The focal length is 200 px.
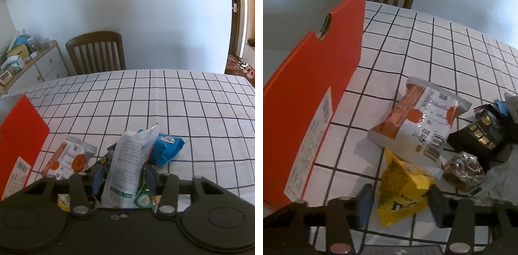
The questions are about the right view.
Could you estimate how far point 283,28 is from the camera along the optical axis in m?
0.220

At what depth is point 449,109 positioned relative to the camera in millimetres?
195

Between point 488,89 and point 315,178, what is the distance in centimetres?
25.7

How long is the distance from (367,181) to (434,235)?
0.074 m

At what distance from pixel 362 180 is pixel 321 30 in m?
0.123

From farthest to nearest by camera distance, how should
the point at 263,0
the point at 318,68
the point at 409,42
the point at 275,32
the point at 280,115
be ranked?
the point at 409,42 → the point at 275,32 → the point at 263,0 → the point at 318,68 → the point at 280,115

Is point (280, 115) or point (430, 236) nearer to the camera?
point (280, 115)

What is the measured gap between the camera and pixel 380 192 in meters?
0.156

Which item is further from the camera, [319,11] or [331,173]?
[319,11]

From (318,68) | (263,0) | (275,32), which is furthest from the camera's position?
(275,32)

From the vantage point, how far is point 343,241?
6.1cm

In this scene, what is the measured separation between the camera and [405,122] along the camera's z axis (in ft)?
0.583

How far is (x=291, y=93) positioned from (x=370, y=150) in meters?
0.101

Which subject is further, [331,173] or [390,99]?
[390,99]

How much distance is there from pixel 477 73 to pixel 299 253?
1.035ft

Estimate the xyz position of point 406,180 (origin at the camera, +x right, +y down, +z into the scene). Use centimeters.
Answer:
(1.1, 3.5, 13.5)

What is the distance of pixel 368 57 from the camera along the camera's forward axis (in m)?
0.265

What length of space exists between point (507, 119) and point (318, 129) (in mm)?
195

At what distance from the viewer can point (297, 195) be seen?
134 millimetres

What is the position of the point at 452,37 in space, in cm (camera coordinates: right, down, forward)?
(11.4, -17.1, 34.4)

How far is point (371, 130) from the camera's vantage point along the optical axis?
18.4 cm

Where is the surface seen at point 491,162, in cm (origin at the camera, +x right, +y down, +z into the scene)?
(10.2, 3.4, 18.5)

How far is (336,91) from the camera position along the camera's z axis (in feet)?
0.624
